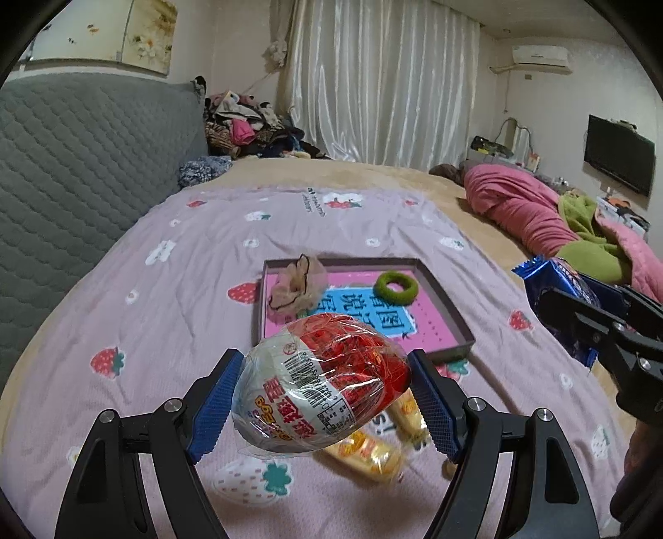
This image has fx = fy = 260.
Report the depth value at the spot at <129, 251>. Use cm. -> about 46.0 centimeters
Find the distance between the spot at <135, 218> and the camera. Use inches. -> about 26.0 inches
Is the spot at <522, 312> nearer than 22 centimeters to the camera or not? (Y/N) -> N
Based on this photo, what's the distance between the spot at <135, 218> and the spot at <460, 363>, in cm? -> about 96.3 centimeters
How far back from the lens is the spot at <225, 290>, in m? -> about 0.413 meters
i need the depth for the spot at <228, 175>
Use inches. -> about 43.2 inches
